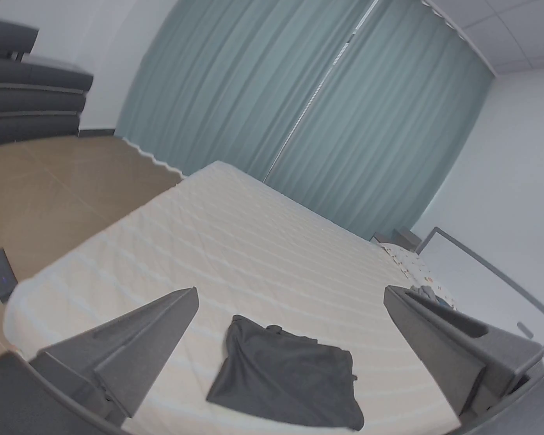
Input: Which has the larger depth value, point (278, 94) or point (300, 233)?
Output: Out of point (278, 94) and point (300, 233), the one further from the camera is point (278, 94).
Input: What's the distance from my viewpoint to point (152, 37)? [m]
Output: The scene depth at point (152, 37) is 1.29 m.
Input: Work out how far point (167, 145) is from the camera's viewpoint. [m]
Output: Seen from the camera, point (167, 145) lies at a depth of 1.77 m.
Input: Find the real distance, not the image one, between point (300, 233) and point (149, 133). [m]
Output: The Euclidean distance from point (300, 233) to point (149, 133) measures 1.76 m.
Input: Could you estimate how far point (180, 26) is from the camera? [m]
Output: The estimated depth of point (180, 26) from the camera is 1.29 m.
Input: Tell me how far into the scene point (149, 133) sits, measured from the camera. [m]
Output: In this image, the depth of point (149, 133) is roughly 1.73 m.
